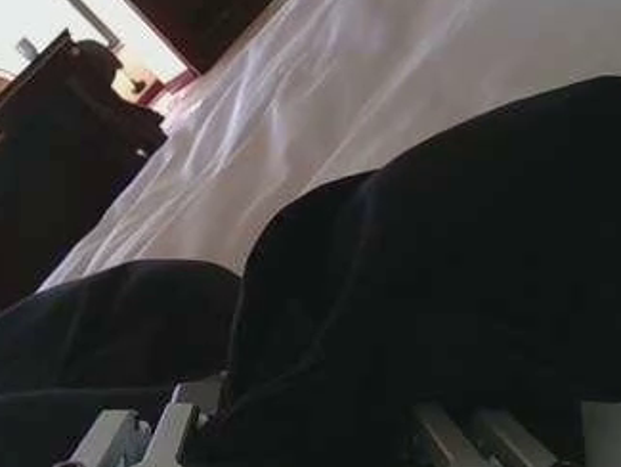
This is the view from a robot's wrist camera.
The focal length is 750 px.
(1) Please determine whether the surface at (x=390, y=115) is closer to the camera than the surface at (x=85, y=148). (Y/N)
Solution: Y
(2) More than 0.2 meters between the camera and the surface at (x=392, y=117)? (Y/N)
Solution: Y
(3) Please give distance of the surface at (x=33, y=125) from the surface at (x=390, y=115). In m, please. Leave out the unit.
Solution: 3.15
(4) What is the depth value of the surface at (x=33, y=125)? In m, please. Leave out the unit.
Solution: 3.23
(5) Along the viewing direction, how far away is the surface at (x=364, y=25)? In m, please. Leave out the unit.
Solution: 0.49
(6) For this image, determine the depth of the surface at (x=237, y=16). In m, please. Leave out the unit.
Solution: 5.03
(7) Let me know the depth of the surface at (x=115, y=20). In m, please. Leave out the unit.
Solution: 5.06
